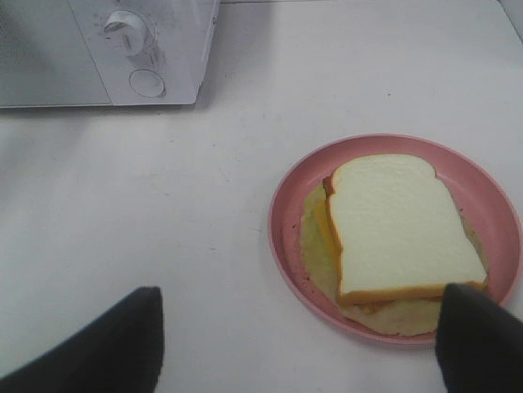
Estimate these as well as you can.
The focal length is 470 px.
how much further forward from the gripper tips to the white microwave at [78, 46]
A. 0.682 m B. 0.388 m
B
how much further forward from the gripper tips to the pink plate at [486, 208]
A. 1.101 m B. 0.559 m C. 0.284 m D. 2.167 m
C
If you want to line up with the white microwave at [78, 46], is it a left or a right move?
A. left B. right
A
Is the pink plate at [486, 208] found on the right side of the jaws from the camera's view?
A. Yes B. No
A
